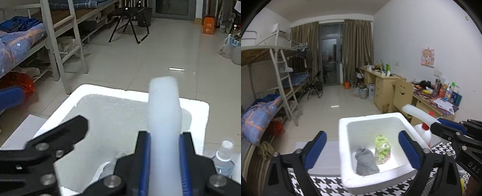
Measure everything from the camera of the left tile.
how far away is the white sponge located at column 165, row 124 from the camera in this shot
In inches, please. In camera coordinates, the white sponge located at column 165, row 124 has a depth of 4.9 inches.
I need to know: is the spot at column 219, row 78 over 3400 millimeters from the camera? No.
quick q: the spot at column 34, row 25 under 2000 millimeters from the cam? Yes.
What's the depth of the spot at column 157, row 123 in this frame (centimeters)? The camera is separated from the spot at column 157, row 123 by 12.6 centimeters.
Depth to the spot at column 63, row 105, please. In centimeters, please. The estimated depth of the spot at column 63, row 105 from the camera is 28.2 centimeters.
